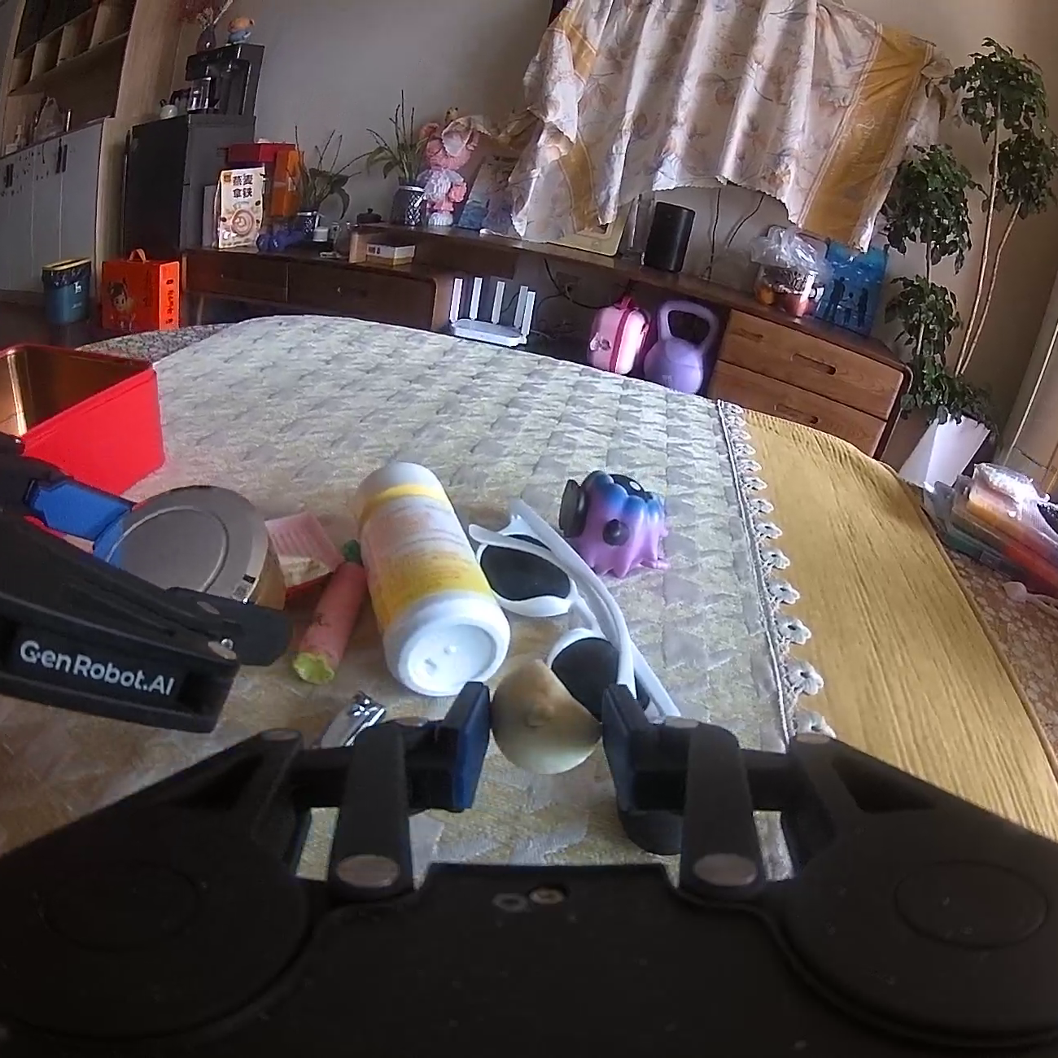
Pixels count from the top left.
The blue-purple knobbly toy or the purple kettlebell, which one's closer?
blue-purple knobbly toy
The round metal lid located at <202, 538> or the red tin box located at <84, 413>, which one's closer?
round metal lid
What's the minimum gripper opening that fits around the blue-purple knobbly toy? Give it in centimetres. Number only.
5.2
